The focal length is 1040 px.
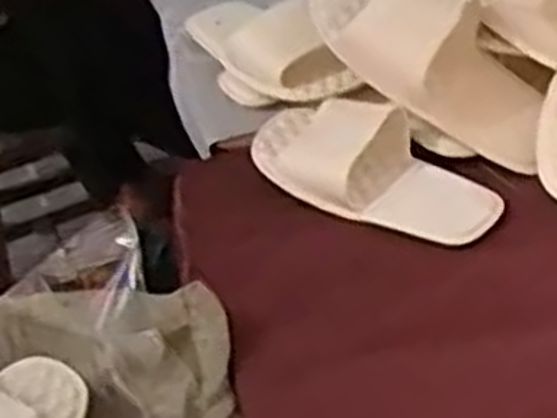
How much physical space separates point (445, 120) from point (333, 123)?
100 millimetres

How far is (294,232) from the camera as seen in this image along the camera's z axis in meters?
0.91

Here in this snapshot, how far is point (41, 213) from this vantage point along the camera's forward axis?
1.91 m

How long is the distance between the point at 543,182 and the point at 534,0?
155 mm

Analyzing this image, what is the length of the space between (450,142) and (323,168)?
0.12m

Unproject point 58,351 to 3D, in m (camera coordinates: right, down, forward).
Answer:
(-0.176, 0.117, 0.895)

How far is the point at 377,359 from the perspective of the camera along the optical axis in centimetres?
71.2

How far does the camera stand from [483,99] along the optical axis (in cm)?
94.0

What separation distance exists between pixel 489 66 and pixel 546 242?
19.4 centimetres

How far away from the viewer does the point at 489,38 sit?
93.1 centimetres

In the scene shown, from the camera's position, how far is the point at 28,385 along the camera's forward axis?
2.881ft

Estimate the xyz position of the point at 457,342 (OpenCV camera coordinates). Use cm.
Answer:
(12.8, 9.7, 74.2)

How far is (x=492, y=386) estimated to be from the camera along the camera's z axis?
70.6 centimetres

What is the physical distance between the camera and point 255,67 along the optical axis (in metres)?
1.07

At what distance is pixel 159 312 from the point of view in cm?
79.0

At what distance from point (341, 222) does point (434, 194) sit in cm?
8.3

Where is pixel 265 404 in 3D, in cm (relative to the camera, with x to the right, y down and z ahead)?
(-0.8, 12.9, 69.9)
